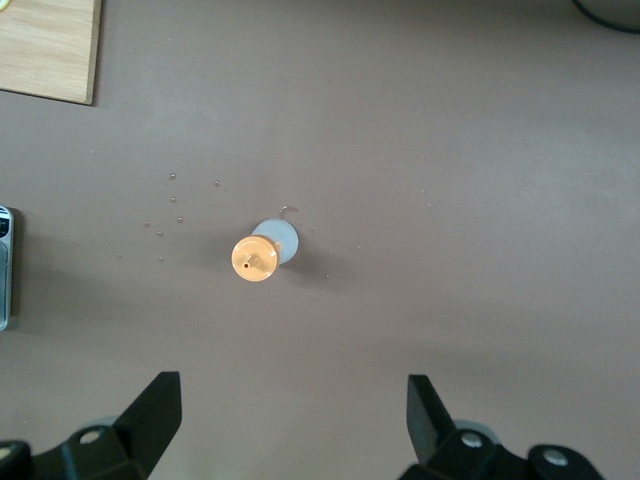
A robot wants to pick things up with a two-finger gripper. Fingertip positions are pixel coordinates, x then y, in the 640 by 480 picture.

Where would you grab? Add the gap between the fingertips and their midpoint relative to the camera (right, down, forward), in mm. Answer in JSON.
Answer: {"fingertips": [[240, 229], [281, 276]], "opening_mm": 74, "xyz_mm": [-73, 14, 464]}

